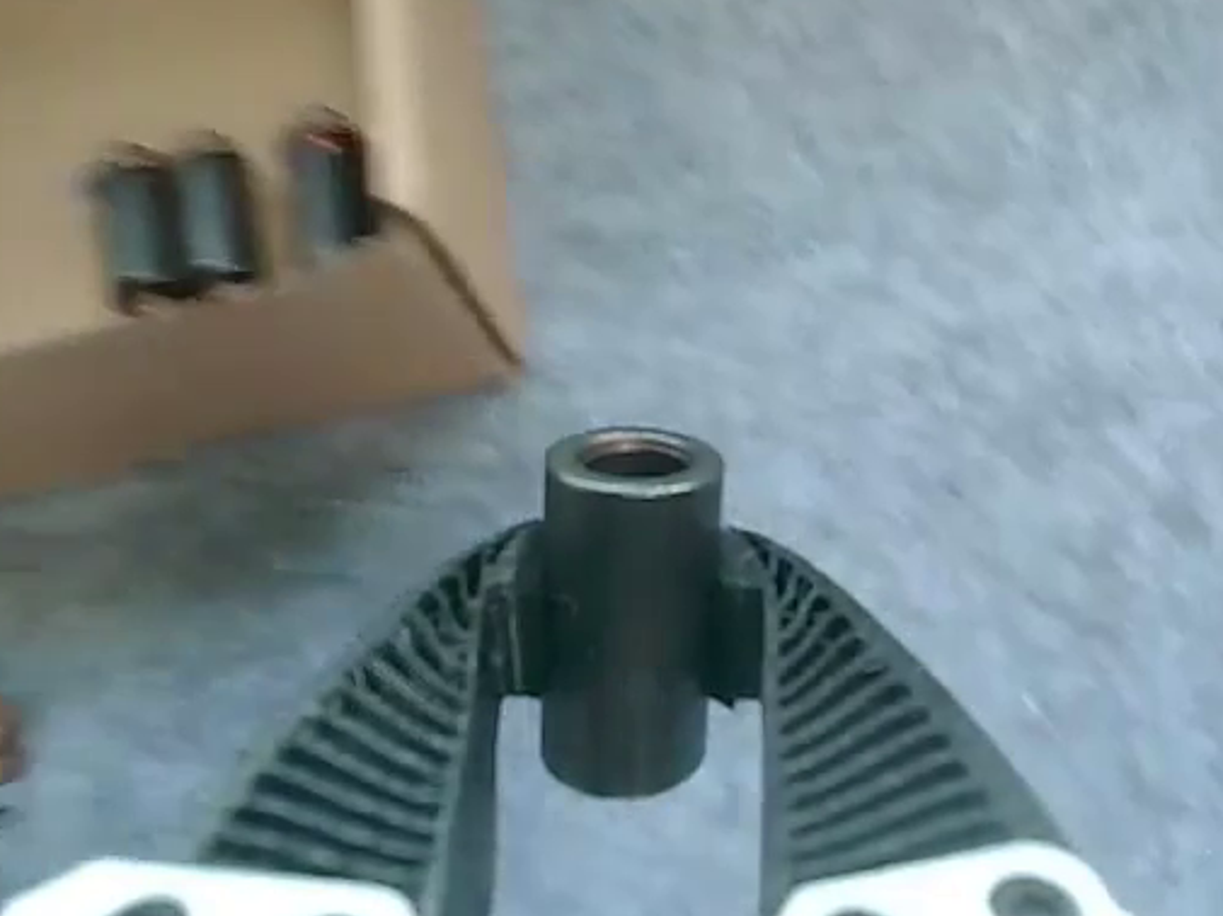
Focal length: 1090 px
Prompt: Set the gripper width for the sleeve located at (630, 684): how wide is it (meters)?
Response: roughly 0.018 m

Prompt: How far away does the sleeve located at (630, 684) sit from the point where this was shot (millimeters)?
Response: Around 116 mm.

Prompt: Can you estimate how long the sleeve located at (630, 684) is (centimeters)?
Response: 4.0 cm.

